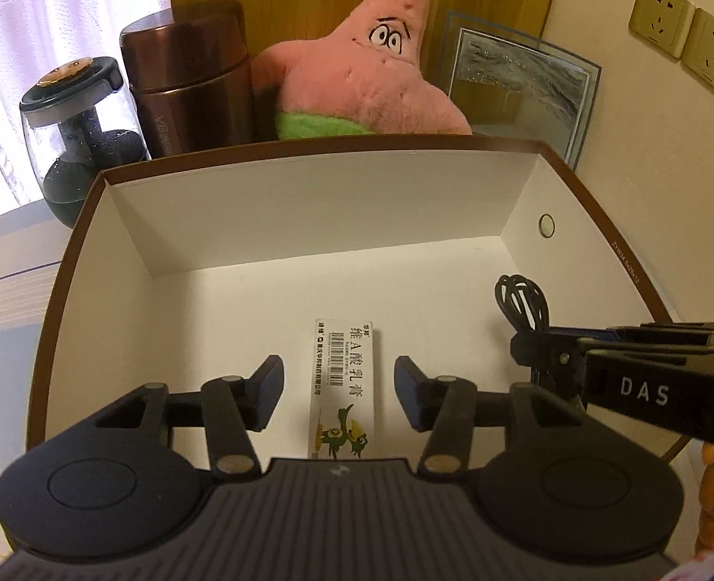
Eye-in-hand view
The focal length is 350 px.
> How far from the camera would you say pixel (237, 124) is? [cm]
approx. 27.8 centimeters
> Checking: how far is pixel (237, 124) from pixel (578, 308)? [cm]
approx. 32.8 centimeters
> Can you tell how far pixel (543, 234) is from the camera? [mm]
approx. 275 millimeters
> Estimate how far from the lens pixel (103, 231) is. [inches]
approx. 7.3 inches
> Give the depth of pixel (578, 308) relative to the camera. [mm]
approx. 244 millimeters
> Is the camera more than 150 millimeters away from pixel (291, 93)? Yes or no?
yes
